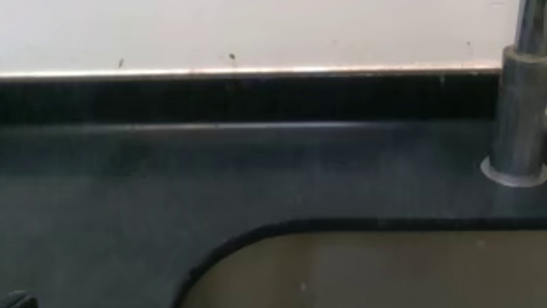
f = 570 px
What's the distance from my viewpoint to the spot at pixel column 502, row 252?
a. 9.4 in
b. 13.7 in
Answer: b
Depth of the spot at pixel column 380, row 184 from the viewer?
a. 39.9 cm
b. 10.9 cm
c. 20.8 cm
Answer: a
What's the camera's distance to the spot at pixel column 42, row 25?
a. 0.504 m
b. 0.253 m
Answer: a
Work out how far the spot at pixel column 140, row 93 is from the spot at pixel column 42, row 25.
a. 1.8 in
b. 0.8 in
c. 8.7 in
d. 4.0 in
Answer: d
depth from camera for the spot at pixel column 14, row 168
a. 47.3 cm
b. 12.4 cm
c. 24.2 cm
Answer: a
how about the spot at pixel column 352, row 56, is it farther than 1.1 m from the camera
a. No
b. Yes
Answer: a
